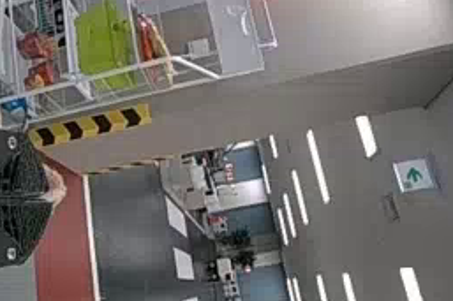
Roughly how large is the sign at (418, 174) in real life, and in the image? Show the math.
Physical size ≈ 23.9 cm
Edge pixels: (397, 178), (430, 172)
Size in the image = √((430 − 397)² + (178 − 172)²) = 34 px
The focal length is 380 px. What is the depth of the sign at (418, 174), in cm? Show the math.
Depth = focal length × physical size / size in the image = 380 × 23.9 / 34 = 267.1 cm
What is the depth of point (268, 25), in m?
2.140
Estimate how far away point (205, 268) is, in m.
10.608
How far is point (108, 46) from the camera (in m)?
1.644
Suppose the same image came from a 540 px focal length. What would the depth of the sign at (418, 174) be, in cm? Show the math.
Depth = focal length × physical size / size in the image = 540 × 23.9 / 34 = 379.6 cm
